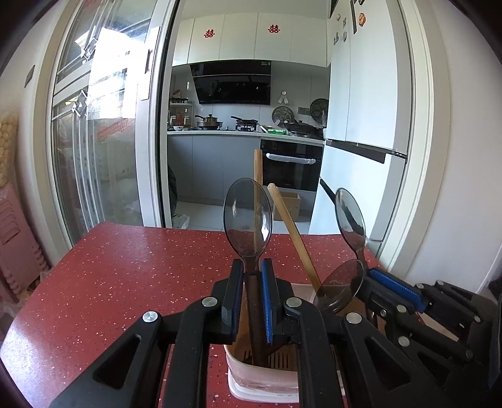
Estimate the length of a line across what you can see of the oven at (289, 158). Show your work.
Actual size ≈ 46.3 cm
Edges: (286, 188), (292, 141)
Size in the image = √((292 − 286)² + (188 − 141)²) = 47 px
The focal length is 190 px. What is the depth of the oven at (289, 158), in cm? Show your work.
Depth = focal length × actual size ÷ size in the image = 190 × 46.3 ÷ 47 = 187.2 cm
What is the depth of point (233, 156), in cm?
183.5
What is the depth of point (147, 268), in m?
0.33
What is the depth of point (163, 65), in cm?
34.5
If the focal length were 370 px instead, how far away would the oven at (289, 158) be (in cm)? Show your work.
Depth = focal length × actual size ÷ size in the image = 370 × 46.3 ÷ 47 = 364.5 cm
